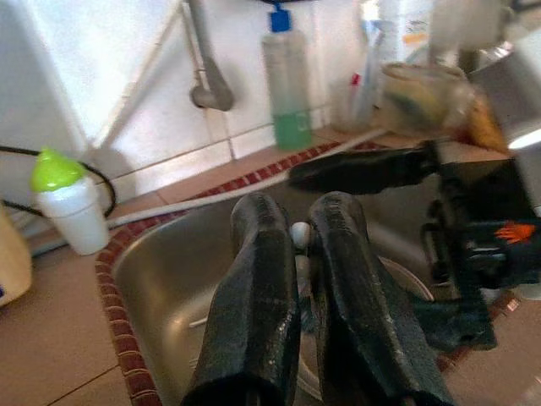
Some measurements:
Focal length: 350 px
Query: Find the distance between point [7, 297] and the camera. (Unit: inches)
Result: 11.3 inches
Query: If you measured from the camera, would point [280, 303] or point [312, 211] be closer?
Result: Point [280, 303]
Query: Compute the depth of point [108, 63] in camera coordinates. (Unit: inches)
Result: 16.2 inches
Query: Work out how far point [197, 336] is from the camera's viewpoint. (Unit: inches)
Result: 17.4 inches
